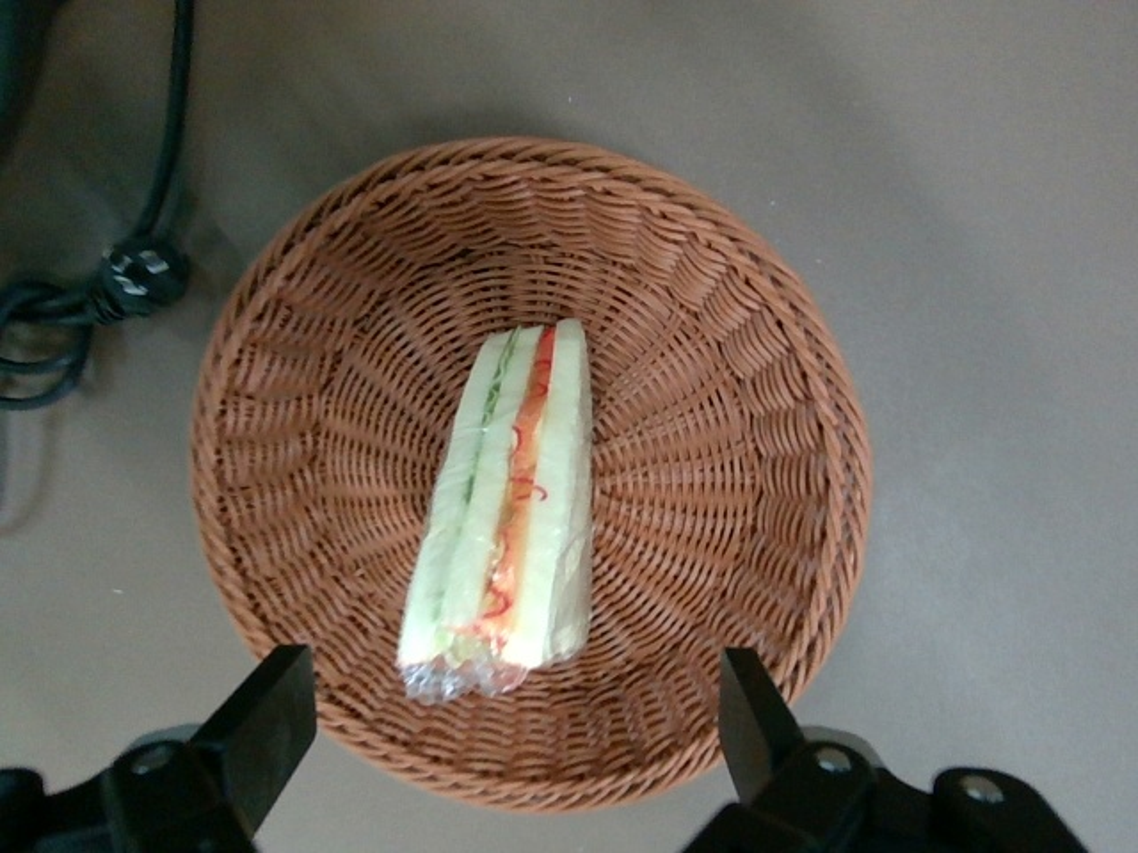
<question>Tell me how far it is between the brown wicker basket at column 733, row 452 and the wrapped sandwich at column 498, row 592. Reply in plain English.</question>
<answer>About 13.7 cm, straight-line.</answer>
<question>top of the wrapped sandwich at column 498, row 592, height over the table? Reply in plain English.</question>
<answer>It reaches 13.3 cm.</answer>
